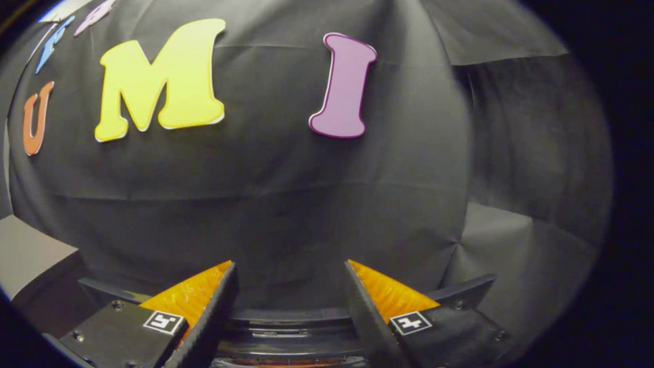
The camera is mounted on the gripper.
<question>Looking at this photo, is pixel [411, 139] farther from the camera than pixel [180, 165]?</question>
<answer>Yes</answer>
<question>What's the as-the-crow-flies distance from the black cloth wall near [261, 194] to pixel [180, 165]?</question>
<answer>17.0 centimetres</answer>
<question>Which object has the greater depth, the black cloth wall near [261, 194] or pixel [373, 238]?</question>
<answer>Pixel [373, 238]</answer>
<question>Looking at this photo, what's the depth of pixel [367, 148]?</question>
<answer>41.1 centimetres</answer>
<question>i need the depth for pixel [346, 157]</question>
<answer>40.5 centimetres</answer>
